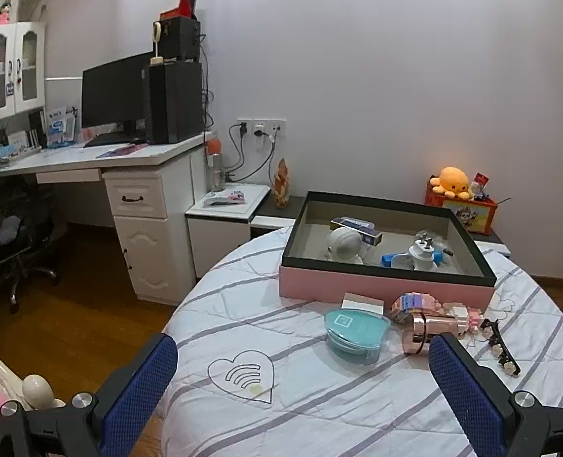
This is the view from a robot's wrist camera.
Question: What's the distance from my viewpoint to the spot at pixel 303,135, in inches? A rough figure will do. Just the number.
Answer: 57

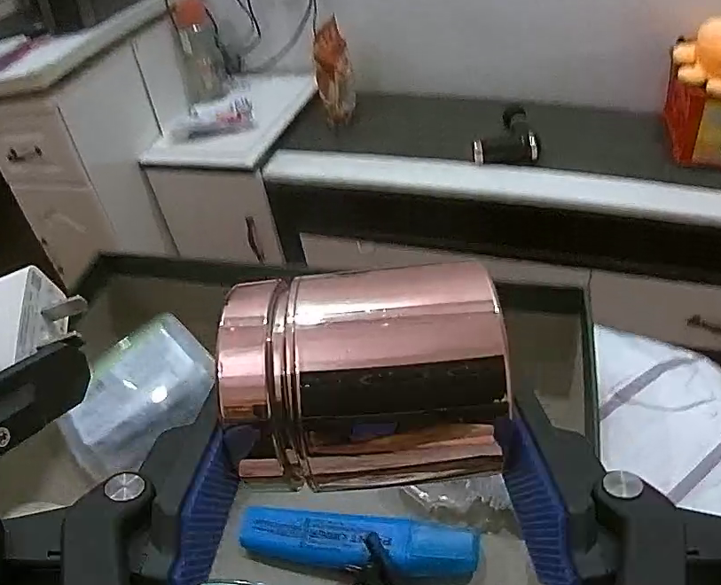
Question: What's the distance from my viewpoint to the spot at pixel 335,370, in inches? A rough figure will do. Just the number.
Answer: 4

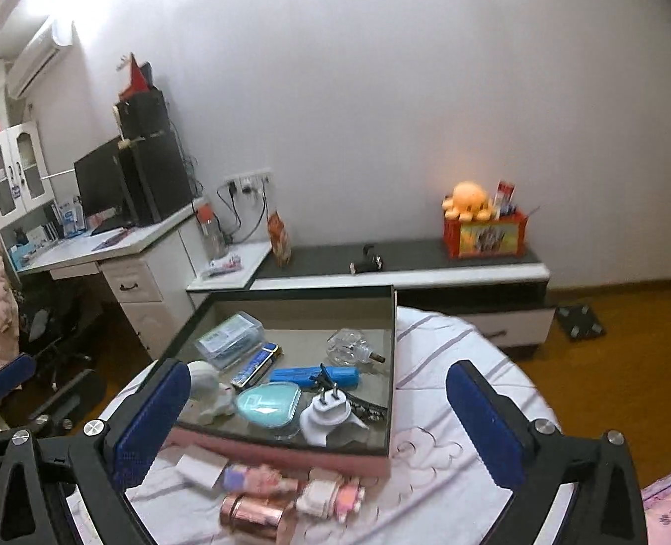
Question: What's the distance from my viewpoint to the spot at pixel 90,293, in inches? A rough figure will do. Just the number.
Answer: 76

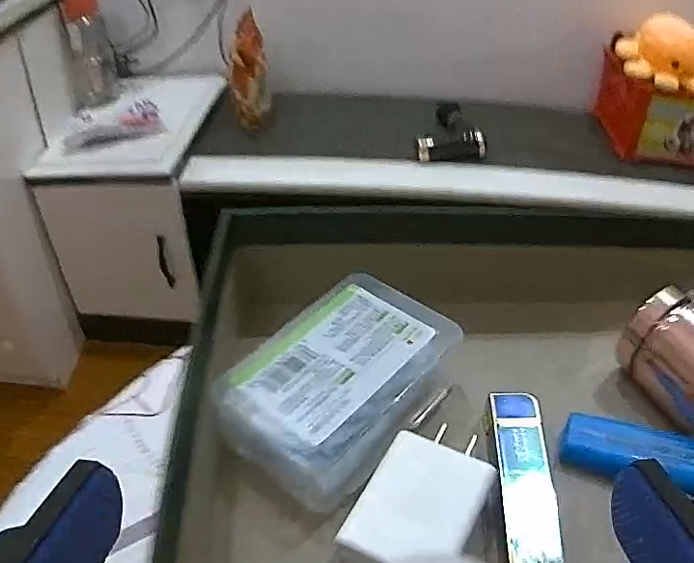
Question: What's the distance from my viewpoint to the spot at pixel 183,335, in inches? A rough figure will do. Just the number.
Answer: 48

